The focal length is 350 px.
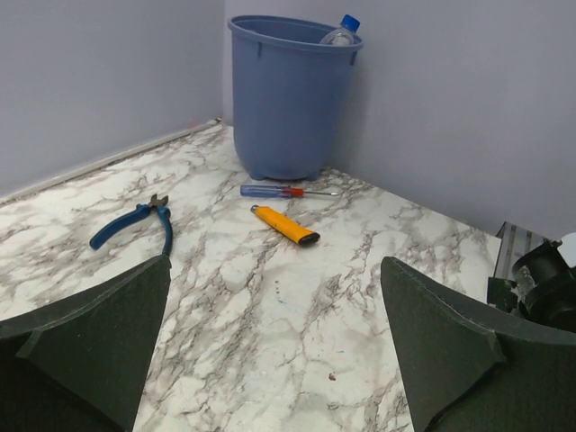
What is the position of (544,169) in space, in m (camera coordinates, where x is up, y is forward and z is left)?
(0.092, 0.634, -0.460)

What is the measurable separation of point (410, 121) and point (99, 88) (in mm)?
608

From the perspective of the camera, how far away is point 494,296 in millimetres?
534

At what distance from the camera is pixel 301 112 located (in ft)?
2.035

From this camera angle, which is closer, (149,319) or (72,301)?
(72,301)

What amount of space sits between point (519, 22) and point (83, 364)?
2.373ft

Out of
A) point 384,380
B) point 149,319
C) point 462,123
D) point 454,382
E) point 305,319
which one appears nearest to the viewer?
point 454,382

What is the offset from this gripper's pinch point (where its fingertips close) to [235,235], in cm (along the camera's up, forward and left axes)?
(-0.6, 43.0, 8.4)

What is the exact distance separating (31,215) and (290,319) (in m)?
0.440

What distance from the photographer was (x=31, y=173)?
0.616 m

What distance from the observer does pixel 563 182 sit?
0.628 m

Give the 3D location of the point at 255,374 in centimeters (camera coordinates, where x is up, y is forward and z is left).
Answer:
(-17.3, 39.5, 4.0)

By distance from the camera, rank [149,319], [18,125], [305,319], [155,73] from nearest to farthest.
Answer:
[149,319] < [305,319] < [18,125] < [155,73]

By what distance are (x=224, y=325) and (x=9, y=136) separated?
476 mm

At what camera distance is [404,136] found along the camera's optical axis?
73.5cm

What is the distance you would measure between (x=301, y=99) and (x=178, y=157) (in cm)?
31.2

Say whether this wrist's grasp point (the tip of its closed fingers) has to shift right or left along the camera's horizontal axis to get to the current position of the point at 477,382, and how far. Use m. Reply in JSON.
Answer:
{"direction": "right", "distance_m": 0.046}

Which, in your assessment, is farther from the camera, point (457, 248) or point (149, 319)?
point (457, 248)

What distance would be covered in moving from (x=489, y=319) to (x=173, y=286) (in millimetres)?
450

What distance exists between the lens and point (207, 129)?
888mm

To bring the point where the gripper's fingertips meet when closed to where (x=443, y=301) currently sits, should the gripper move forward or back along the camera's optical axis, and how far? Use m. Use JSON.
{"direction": "back", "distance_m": 0.054}

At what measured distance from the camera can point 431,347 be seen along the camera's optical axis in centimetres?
9.8

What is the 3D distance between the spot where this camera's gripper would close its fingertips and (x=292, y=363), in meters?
0.302

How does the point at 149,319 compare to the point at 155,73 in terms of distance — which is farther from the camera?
the point at 155,73

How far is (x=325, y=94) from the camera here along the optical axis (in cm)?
61.3

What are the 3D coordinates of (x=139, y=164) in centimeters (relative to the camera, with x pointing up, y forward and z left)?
(11.4, 71.3, 30.7)

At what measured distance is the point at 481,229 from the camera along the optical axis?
2.436 ft
